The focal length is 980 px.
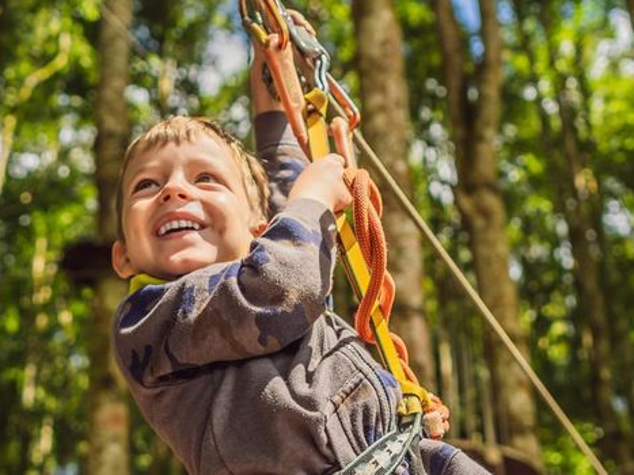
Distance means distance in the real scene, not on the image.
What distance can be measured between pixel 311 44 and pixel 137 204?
1.39 ft

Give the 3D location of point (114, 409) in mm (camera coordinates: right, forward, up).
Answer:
(-1024, 5008, -870)

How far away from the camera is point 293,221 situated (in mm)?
1308

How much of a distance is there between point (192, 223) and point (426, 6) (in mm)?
10625

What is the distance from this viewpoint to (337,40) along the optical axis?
11.8 metres

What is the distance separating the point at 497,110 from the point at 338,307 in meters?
1.48

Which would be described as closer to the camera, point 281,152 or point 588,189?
point 281,152

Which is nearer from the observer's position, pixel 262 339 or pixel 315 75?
pixel 262 339

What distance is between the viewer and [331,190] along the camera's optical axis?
1.40 metres

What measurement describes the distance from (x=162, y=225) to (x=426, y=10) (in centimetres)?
1065

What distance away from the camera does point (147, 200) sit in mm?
1436

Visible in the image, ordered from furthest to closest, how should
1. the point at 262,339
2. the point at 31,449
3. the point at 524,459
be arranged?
the point at 31,449
the point at 524,459
the point at 262,339

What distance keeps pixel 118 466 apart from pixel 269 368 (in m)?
3.88

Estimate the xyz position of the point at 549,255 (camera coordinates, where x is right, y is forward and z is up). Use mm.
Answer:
(3023, 12725, -239)

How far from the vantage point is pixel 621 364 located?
1017 centimetres

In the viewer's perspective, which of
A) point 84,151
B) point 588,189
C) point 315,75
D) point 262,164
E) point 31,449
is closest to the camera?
point 315,75

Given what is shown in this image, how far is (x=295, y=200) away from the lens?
1374 millimetres

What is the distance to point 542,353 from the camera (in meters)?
12.2

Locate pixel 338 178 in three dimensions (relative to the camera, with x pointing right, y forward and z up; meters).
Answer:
(0.03, 1.43, 0.09)

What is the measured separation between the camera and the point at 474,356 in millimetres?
11473

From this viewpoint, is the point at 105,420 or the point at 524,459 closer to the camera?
the point at 524,459

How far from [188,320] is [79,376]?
15.0 meters

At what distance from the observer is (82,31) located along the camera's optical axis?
11.9 metres
